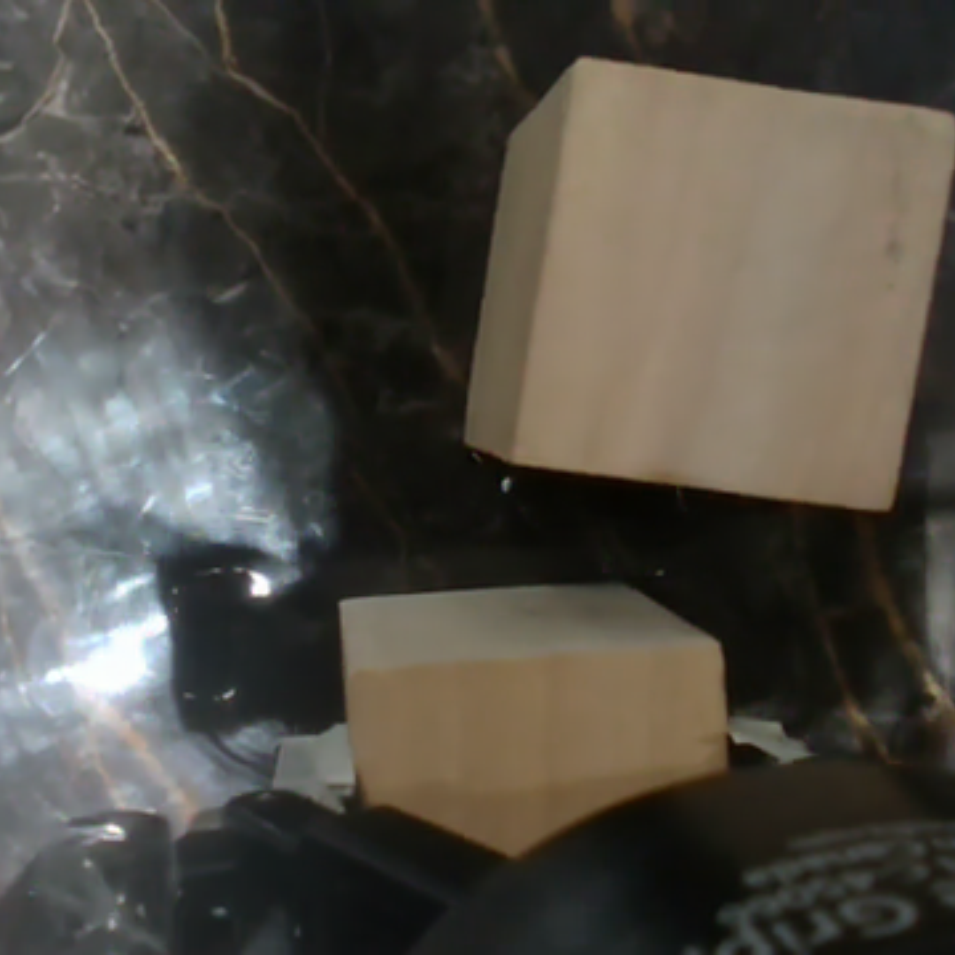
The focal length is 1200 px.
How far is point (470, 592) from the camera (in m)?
0.234
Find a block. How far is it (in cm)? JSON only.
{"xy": [722, 208], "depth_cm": 17.9}
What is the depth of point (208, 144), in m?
0.232
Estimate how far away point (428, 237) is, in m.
0.235
